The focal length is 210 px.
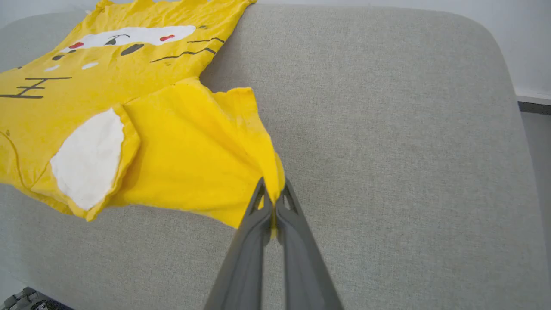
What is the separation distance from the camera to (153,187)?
14.1 cm

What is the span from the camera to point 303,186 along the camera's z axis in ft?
0.72

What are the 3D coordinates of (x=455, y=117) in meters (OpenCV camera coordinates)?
(0.208, -0.043, 0.239)

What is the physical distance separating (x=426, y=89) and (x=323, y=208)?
197mm

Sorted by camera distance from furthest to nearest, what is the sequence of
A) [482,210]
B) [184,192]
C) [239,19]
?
[239,19]
[482,210]
[184,192]

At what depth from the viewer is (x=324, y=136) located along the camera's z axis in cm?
23.9

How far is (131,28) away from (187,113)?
312 mm

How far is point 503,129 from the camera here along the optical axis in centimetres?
22.7

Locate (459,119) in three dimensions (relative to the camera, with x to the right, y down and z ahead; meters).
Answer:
(0.212, -0.040, 0.237)

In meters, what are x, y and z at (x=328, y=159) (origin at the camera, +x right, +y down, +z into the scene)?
(0.058, 0.005, 0.229)

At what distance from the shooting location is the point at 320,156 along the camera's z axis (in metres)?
0.23

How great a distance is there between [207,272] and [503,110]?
37.8 cm

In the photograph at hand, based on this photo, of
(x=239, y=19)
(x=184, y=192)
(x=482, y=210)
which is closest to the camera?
(x=184, y=192)

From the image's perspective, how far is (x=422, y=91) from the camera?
0.26m

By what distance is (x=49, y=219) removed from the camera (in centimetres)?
25.3

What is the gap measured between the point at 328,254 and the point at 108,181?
0.18 meters

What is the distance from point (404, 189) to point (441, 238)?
0.173 feet

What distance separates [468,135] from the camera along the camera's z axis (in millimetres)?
228

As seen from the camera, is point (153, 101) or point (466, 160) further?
point (466, 160)

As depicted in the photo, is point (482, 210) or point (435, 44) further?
point (435, 44)

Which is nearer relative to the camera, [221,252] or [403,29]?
[221,252]

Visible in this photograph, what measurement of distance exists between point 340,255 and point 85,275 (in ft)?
0.90

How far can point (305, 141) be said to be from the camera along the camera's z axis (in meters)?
0.24
